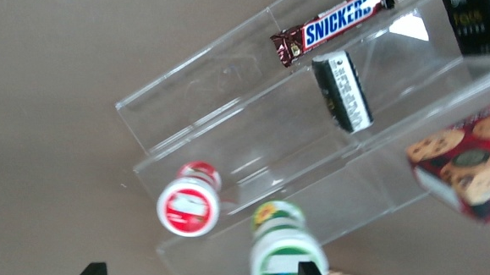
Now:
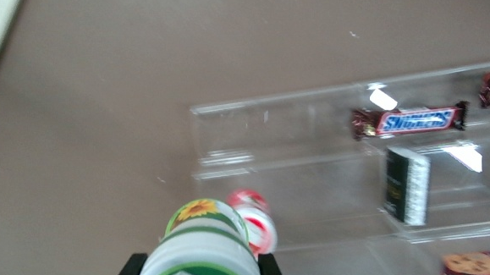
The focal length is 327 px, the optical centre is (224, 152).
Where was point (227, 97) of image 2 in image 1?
[145, 79]
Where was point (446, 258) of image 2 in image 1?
[409, 150]
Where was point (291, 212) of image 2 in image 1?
[257, 166]
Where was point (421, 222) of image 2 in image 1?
[368, 123]
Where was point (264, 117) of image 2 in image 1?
[190, 83]
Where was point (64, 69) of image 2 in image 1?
out of view
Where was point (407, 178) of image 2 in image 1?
[333, 83]
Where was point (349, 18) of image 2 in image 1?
out of view
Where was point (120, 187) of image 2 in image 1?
[87, 208]
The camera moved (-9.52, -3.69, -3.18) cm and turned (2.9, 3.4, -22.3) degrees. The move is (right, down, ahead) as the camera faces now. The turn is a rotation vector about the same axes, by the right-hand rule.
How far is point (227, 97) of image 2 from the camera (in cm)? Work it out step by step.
Same point in image 1: (145, 79)
Lens distortion: small
With the camera's turn undone = (145, 79) rotated by (-2.9, -3.4, 22.3) degrees = (156, 67)
Disparity in x = 156 - 227 = -71 px
Pixels from centre = 156 - 224 = -68 px
Depth = (focal length · move right - pixels from centre · move ahead) / disparity = (327 · (-9.52) - (-68) · (-3.18)) / (-71) = (-3113.04 - 216.24) / (-71) = -3329.28 / (-71) = 46.9 cm
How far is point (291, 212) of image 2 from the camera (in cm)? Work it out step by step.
Same point in image 1: (257, 166)
Lens distortion: small
With the camera's turn undone = (257, 166) rotated by (-2.9, -3.4, 22.3) degrees = (227, 190)
Disparity in x = 227 - 291 = -64 px
Pixels from centre = 227 - 224 = 3 px
Depth = (focal length · move right - pixels from centre · move ahead) / disparity = (327 · (-9.52) - 3 · (-3.18)) / (-64) = (-3113.04 - (-9.54)) / (-64) = -3103.5 / (-64) = 48.5 cm
